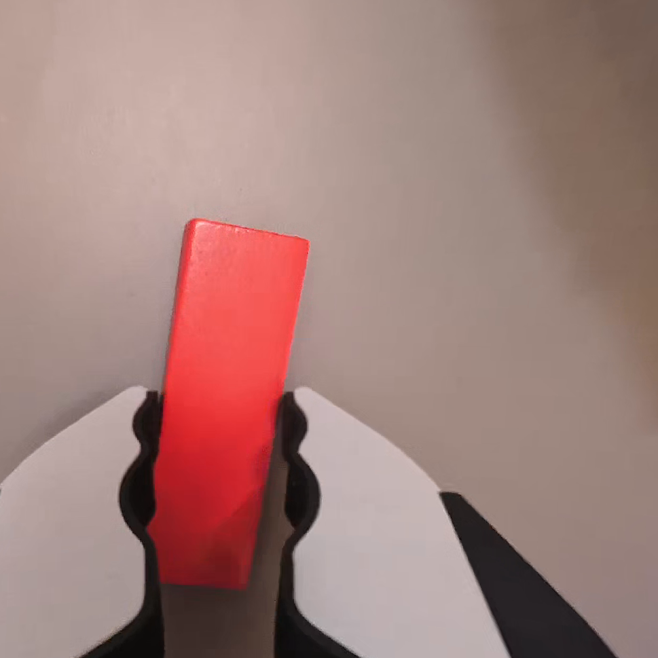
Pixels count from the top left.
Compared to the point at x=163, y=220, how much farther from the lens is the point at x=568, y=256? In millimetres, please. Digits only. 35
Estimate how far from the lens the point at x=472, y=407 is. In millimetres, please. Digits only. 168
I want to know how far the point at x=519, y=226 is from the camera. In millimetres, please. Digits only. 170
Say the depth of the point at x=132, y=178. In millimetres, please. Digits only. 138
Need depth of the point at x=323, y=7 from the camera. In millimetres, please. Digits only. 152
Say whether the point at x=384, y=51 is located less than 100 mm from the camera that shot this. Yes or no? no
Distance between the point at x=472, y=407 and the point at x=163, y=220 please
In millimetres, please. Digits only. 101
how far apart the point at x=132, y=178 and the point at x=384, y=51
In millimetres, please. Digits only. 70
